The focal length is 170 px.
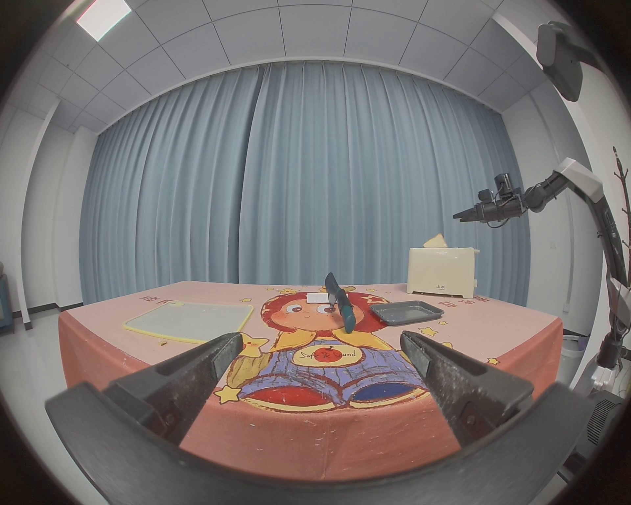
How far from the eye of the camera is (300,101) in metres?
1.18

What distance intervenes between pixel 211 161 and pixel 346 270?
140.2cm

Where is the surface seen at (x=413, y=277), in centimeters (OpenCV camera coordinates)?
(33.4, 9.2, 52.2)

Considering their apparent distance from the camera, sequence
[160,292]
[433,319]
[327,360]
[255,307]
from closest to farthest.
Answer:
[327,360]
[433,319]
[255,307]
[160,292]

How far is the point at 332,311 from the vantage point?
0.40 metres

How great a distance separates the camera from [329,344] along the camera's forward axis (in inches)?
9.69

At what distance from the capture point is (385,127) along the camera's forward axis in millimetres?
1183

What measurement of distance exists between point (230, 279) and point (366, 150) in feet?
4.72

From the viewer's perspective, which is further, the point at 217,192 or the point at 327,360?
the point at 217,192

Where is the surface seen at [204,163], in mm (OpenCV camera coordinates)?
(-933, -738, 1190)

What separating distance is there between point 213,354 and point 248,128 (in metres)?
1.65

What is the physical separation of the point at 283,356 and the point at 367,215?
115.8 cm

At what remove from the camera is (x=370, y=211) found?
47.49 inches

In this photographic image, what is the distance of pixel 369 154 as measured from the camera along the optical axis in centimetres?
119.0

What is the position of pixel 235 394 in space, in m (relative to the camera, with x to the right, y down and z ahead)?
(-0.082, 0.149, 0.133)

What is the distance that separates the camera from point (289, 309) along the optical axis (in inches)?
16.07

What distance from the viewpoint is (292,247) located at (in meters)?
1.21

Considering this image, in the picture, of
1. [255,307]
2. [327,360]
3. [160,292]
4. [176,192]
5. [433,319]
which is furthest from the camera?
[176,192]

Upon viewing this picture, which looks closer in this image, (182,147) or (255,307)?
(255,307)

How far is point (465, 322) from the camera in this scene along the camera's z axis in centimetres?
26.5

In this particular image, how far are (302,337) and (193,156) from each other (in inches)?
67.67

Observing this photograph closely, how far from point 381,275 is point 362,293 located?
0.69 meters
